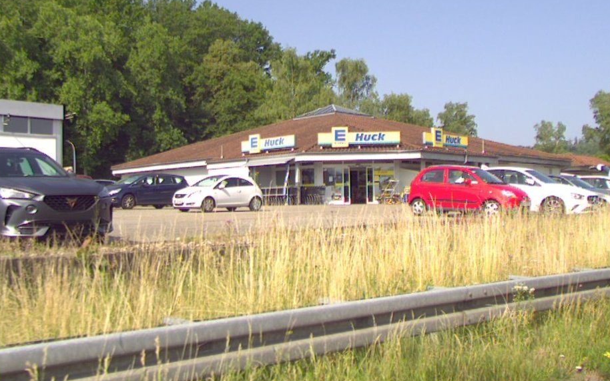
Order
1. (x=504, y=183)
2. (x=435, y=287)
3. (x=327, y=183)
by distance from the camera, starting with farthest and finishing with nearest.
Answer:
1. (x=327, y=183)
2. (x=504, y=183)
3. (x=435, y=287)

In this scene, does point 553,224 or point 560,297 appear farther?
point 553,224

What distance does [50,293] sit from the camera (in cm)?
564

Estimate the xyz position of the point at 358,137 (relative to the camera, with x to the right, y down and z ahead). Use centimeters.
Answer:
(301, -304, 3964)

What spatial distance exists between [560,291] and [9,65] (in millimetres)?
72285

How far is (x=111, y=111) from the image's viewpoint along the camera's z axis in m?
73.7

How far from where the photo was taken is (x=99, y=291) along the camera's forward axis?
19.4 ft

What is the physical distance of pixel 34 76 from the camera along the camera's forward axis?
76.7 meters

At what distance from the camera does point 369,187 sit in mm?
41510

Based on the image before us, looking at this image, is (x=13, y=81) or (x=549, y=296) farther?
(x=13, y=81)

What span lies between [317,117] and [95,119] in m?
30.0

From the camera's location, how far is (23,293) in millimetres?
6504

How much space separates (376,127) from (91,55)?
37590mm

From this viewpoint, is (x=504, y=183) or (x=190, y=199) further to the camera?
(x=190, y=199)

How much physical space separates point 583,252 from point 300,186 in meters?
30.9

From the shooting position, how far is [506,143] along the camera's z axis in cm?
5625

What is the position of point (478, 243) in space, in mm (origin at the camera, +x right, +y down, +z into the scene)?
(2029, 605, 8139)

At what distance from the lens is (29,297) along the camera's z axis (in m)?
6.46

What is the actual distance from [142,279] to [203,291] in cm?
73

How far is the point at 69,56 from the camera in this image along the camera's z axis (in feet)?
246

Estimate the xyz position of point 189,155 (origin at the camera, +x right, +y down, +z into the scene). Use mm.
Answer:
(-9021, -2661, 50586)

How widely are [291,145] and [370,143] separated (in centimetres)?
488

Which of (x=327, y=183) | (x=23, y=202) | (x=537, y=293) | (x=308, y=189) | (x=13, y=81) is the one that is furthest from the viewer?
(x=13, y=81)
